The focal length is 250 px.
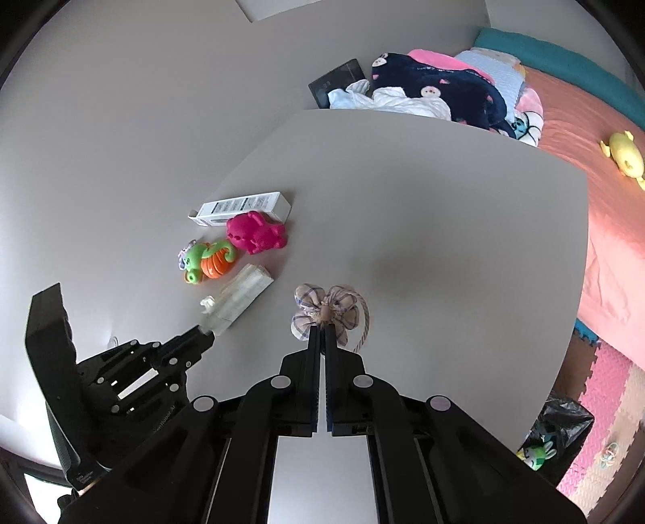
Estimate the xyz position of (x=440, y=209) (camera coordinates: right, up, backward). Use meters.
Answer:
(0.108, 0.056, -0.202)

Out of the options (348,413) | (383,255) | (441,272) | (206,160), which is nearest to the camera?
(348,413)

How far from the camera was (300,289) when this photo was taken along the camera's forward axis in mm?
138

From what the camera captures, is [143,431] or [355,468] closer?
[143,431]

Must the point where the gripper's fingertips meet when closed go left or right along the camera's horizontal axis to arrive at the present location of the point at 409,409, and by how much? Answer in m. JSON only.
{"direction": "right", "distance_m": 0.029}

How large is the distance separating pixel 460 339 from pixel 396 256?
0.086 m

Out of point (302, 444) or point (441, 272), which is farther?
point (441, 272)

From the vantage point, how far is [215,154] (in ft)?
1.173

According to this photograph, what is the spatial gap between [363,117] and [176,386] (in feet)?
1.316

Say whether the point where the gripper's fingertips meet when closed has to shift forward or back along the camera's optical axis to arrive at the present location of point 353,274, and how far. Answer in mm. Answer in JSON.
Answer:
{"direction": "forward", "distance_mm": 77}

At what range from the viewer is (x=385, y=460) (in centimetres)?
4.6

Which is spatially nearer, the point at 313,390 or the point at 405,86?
the point at 313,390

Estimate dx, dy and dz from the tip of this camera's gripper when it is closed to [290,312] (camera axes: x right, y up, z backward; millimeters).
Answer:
(-29, 2, -82)

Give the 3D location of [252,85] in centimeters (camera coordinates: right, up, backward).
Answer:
(-12.2, 32.8, -33.2)

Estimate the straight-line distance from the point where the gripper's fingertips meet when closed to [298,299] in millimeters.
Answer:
26

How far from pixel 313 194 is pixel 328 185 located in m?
0.019

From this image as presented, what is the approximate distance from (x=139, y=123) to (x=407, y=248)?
39.7 cm

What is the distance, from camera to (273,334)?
20.7 centimetres

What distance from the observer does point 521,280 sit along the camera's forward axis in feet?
0.478

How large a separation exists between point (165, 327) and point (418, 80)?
0.630 metres

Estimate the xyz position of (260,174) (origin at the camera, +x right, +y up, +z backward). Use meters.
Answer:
(-0.093, 0.146, -0.344)

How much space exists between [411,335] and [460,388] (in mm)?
53

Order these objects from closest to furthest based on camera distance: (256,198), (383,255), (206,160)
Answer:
1. (383,255)
2. (256,198)
3. (206,160)

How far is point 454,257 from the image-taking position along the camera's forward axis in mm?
178

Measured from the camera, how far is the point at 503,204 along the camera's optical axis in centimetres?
17.8

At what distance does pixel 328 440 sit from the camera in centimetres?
14.8

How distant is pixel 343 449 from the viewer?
141 mm
